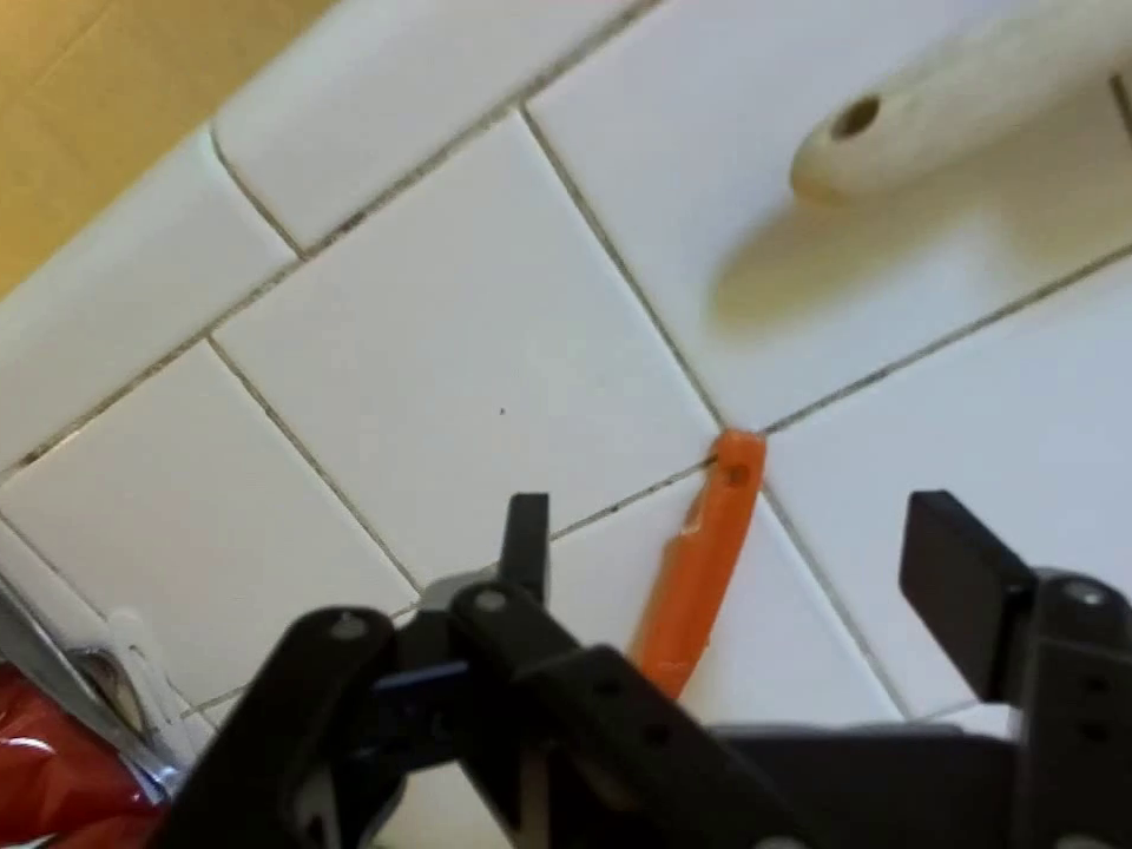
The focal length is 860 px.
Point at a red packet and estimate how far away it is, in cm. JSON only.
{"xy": [14, 748], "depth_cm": 30.3}
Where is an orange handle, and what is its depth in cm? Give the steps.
Pixel: (701, 571)
Edges: (664, 548), (733, 573)
Span in the image = √((733 - 664)² + (573 - 548)²) = 73 px
True span ≈ 2.1 cm
Distance = focal length × true span / span in the image = 860 × 2.1 / 73 = 24.7 cm
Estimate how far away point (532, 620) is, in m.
0.115
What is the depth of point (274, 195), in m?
0.224
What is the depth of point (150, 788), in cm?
32.0
